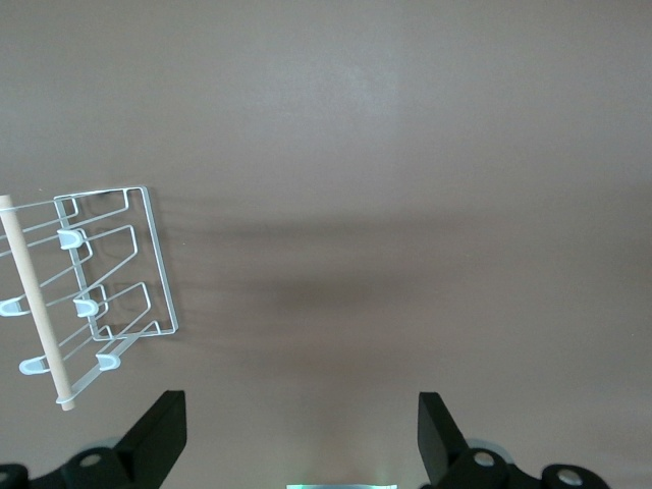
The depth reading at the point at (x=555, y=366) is 24.5 in.
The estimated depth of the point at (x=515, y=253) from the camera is 22.7 in.
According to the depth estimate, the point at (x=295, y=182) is 22.1 in from the camera.
